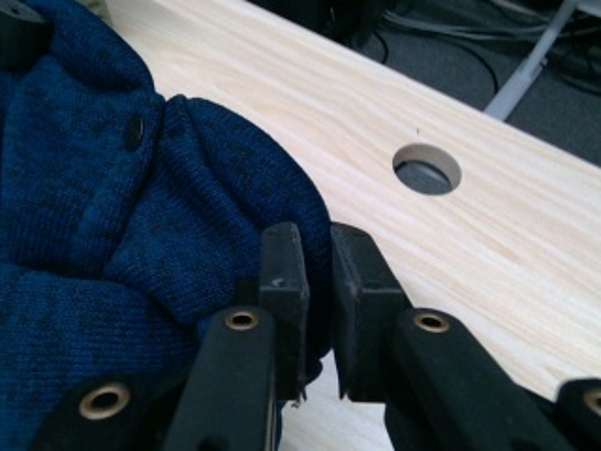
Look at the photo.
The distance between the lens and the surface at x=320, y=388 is 214 mm.
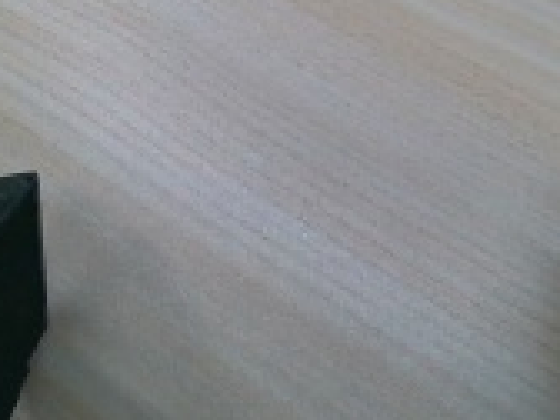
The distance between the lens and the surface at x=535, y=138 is 120 mm.
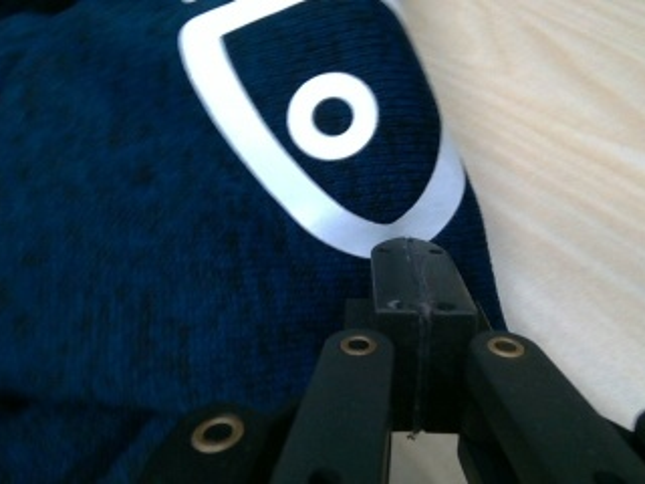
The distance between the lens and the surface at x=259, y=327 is 100 mm.
